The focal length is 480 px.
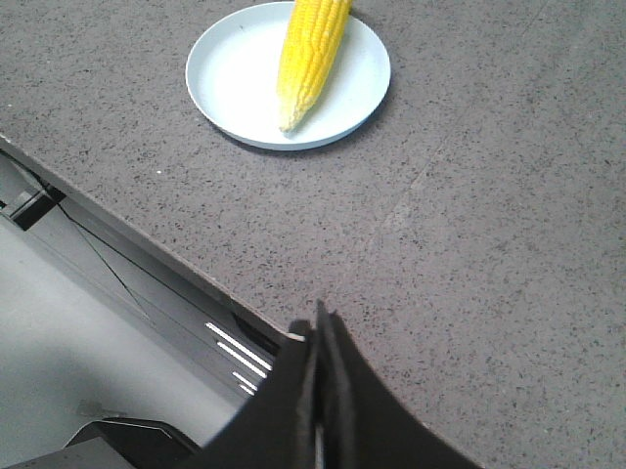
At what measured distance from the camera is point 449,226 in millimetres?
373

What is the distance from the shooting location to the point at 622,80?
45.8 centimetres

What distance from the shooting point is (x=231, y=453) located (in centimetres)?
6.4

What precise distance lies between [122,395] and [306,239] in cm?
93.1

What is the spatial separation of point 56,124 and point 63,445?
897 mm

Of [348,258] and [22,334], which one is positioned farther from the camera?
[22,334]

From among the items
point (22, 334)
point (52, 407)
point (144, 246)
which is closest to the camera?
point (144, 246)

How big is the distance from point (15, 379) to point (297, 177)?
105.9cm

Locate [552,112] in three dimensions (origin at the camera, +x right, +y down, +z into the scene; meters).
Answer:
(0.217, -0.099, 0.435)

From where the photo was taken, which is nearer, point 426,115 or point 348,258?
point 348,258

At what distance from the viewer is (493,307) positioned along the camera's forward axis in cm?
33.9

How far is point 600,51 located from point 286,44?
313 millimetres

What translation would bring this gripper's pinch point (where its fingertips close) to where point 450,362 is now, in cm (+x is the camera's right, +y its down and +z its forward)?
(9.0, 6.0, 20.2)

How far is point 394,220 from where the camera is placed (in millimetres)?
376

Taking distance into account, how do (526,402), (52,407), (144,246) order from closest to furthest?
(526,402), (144,246), (52,407)

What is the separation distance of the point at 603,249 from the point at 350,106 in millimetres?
231

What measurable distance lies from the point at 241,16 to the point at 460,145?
247mm

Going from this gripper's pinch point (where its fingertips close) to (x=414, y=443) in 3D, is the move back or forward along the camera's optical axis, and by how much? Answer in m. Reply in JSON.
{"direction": "back", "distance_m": 0.051}

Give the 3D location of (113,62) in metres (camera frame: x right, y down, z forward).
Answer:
(-0.188, -0.155, 0.466)

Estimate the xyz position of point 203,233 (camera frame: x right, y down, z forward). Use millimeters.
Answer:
(-81, 8, 369)

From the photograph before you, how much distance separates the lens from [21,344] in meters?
1.160

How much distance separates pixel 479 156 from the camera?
1.342 feet

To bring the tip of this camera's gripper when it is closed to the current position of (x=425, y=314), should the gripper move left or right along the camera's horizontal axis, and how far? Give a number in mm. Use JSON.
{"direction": "right", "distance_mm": 78}

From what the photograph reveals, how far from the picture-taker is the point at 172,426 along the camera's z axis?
1.068 metres

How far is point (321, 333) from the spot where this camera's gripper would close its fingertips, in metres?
0.015

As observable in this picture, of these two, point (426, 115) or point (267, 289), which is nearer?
point (267, 289)

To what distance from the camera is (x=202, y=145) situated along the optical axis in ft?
1.356
